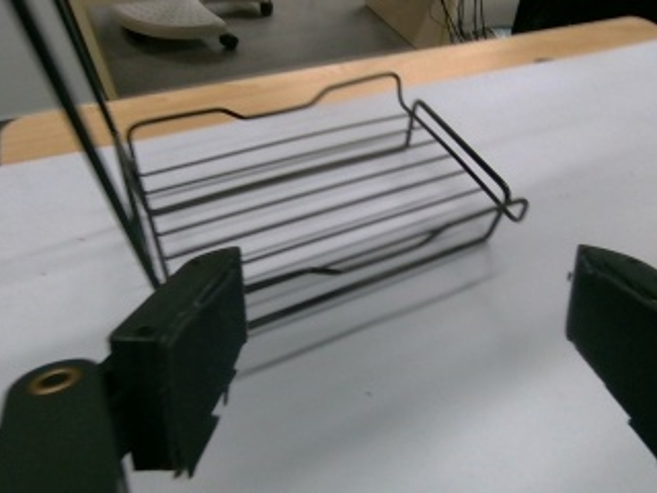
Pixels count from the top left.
1. What's the camera's distance to the surface at (311, 146)?
35.2 centimeters.
2. How far does the camera sit from the surface at (263, 428)?
21.2 centimeters.
3. Is the camera closer to the surface at (551, 360) than to the surface at (171, 389)? True or false?
False.
4. Give an estimate of the distance between the surface at (109, 81) and the surface at (311, 146).
122.9 centimeters.
5. Tell me how far into the scene the surface at (565, 237) sits, measured from the camera.
29.8 centimeters.
6. Which is the more faraway one, the surface at (423, 81) or the surface at (109, 81)?
The surface at (109, 81).
